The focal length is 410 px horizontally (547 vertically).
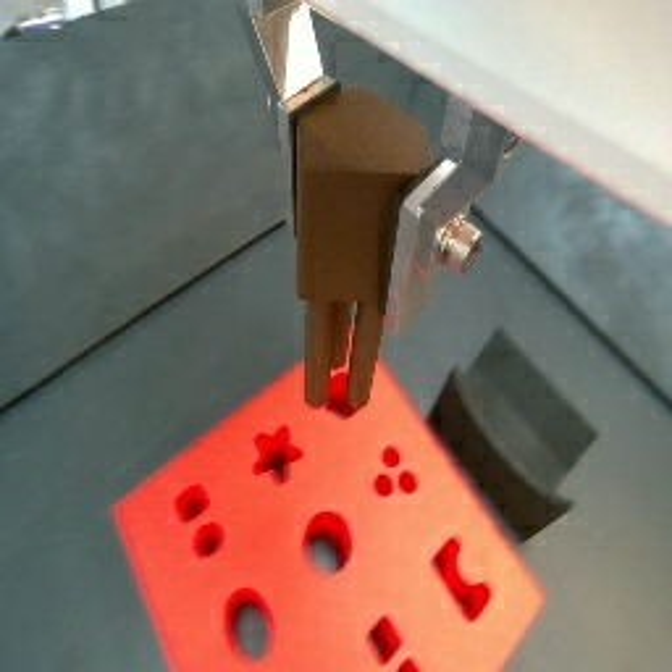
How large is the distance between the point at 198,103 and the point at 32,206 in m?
0.17

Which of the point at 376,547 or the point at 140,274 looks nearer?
the point at 376,547

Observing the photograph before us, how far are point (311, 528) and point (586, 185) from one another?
1.418 ft

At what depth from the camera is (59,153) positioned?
36.9cm

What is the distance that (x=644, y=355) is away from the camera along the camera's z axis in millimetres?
458

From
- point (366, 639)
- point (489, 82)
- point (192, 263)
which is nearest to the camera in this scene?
point (489, 82)

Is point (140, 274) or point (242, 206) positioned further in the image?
point (242, 206)

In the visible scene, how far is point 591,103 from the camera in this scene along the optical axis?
0.06 meters

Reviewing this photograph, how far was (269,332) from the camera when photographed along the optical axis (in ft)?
1.43

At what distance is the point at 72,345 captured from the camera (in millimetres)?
392

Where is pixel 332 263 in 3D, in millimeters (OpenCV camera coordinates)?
(1, -18, 133)

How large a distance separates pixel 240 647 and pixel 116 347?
0.809 feet

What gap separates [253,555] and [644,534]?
0.36 meters

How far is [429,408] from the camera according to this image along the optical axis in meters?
0.42

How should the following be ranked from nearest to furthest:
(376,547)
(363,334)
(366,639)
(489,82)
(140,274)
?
(489,82)
(363,334)
(366,639)
(376,547)
(140,274)

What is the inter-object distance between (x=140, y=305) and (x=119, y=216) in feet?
0.23

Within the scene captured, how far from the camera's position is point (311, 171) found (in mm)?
115

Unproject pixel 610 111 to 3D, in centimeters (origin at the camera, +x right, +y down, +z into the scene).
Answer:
(4.1, -2.5, 5.9)

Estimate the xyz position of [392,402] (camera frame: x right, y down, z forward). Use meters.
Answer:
(0.056, 0.042, 0.359)

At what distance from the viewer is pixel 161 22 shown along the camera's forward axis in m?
0.40

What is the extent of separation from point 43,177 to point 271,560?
1.052 feet

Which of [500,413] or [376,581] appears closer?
[376,581]

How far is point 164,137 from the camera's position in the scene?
41.7 cm
